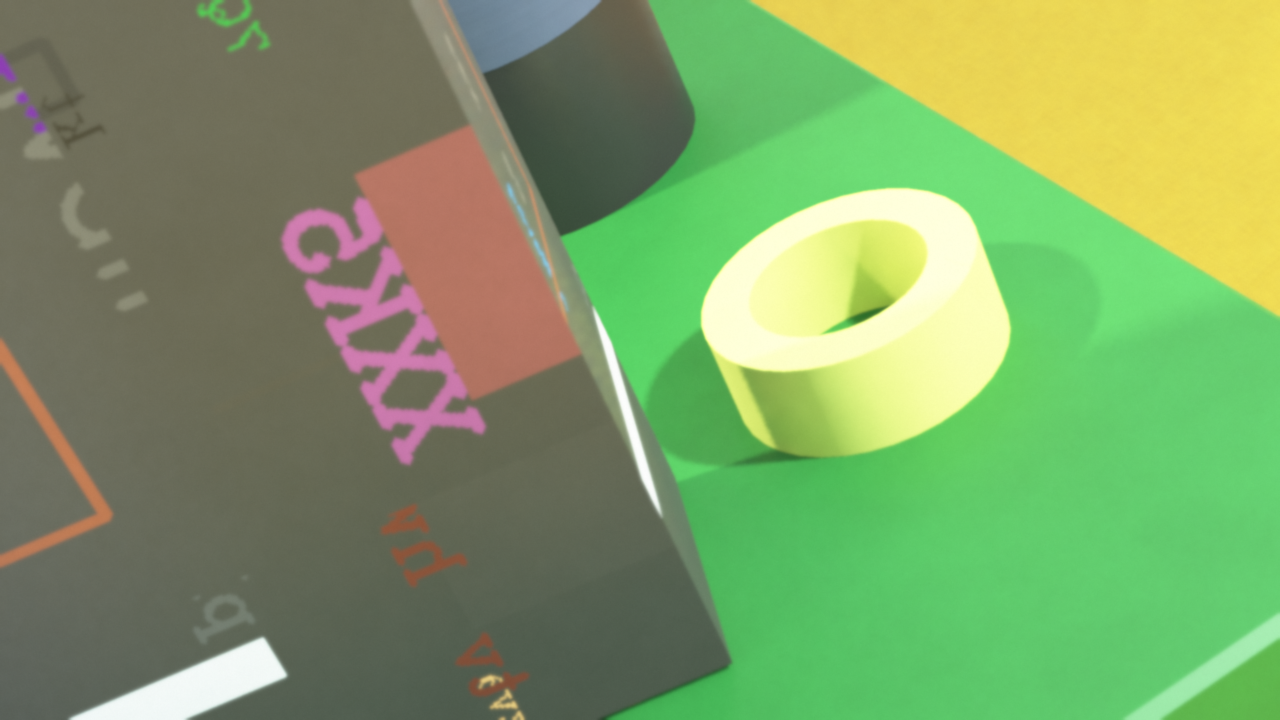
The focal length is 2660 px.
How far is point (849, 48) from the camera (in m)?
2.093
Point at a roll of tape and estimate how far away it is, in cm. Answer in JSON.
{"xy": [875, 358], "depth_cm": 43.1}
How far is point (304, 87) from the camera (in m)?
0.349
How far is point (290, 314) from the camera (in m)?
0.366
